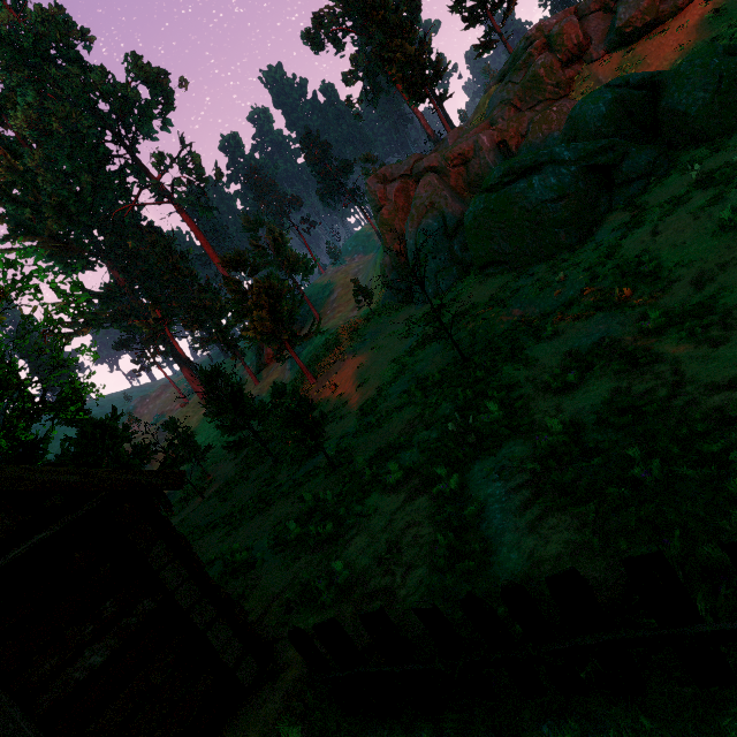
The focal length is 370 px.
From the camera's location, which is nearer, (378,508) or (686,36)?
(378,508)

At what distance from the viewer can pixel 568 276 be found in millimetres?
13703

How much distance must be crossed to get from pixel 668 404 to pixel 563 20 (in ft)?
103

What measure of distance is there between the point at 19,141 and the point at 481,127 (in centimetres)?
6553

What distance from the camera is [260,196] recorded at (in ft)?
229

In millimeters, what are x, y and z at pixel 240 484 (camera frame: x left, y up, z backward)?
(7012, -6321, -20125)

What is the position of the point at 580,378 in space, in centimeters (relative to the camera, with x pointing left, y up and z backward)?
(-486, -22, -844)

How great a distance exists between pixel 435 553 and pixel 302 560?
388 cm

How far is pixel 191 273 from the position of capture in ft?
156

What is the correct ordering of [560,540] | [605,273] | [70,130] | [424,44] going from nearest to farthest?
[560,540], [605,273], [424,44], [70,130]

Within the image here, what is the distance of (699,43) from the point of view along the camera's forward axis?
67.8 feet

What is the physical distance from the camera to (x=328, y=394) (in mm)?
25484

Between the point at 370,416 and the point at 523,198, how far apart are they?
42.2 ft

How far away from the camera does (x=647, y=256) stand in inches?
431

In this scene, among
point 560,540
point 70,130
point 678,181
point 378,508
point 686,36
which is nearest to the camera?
point 560,540

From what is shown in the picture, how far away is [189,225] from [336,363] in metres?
39.4

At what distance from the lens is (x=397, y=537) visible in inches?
277

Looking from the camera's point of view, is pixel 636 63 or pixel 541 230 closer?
pixel 541 230

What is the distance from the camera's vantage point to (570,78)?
25.4 metres

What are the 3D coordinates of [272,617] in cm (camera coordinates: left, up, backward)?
(183, -474, -701)

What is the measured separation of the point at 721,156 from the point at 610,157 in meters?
3.96

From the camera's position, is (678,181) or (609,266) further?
(678,181)

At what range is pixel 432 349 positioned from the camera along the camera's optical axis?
1772cm
